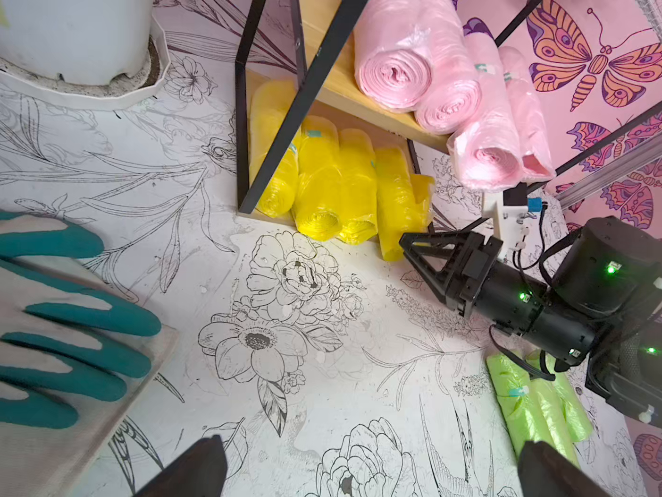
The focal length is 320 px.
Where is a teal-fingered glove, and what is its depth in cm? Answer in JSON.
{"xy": [35, 319], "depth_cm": 19.6}
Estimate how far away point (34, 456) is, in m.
0.19
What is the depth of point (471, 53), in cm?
28.7
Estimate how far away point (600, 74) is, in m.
0.66
